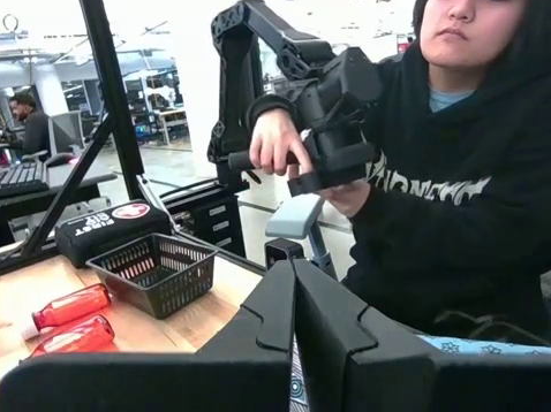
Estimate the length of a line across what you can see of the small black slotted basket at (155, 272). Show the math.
Physical size ~ 14.5 cm
Opposite edges: (113, 294), (214, 251)
Size in the image = sqrt((214 - 113)**2 + (294 - 251)**2) = 110 px
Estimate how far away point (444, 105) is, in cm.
53.0
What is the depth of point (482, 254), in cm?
48.7
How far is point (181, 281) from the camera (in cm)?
45.8
